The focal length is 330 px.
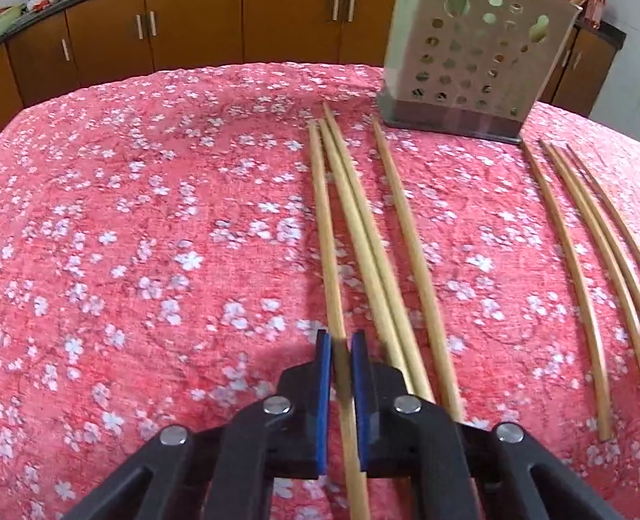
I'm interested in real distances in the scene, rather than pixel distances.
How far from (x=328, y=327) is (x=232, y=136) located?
15.4cm

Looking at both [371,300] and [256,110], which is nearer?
[371,300]

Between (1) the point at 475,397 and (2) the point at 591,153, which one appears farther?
(2) the point at 591,153

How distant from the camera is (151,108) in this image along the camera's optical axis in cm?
24.3

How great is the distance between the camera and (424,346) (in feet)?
0.429

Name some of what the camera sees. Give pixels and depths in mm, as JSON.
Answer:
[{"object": "grey perforated utensil holder", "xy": [472, 60], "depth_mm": 187}, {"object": "pink floral tablecloth", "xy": [99, 244], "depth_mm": 153}]

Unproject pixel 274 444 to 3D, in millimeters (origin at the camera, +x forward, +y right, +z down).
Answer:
(69, -11, 43)

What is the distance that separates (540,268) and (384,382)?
0.131 meters

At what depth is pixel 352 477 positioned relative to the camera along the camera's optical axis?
9.6cm

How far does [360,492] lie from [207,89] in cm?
31.2

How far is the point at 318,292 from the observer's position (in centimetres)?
14.4

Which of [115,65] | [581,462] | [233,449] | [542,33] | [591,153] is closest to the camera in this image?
[233,449]

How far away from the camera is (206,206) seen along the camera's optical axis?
0.172 metres

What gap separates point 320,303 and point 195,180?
109mm

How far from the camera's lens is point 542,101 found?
1.312m

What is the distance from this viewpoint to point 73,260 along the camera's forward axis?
14.5 cm

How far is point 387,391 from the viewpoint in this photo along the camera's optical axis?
0.086 meters

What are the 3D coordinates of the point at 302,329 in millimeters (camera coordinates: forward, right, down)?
(133, -7, 28)
